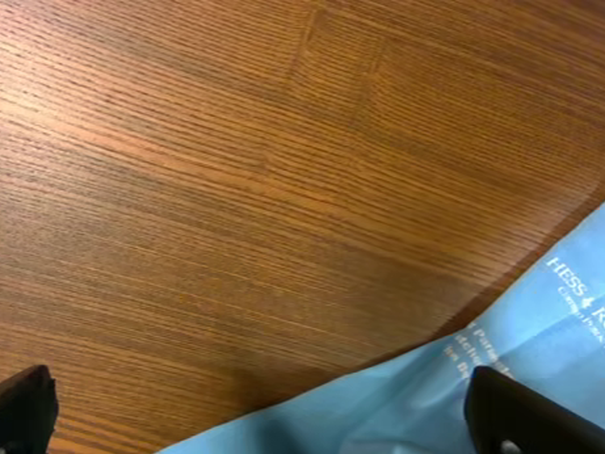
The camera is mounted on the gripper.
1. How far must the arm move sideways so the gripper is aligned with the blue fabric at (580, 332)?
Right: 16.9 cm.
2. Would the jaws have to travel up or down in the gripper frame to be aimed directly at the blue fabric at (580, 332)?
Down.
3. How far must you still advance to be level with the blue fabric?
About 10.9 cm.
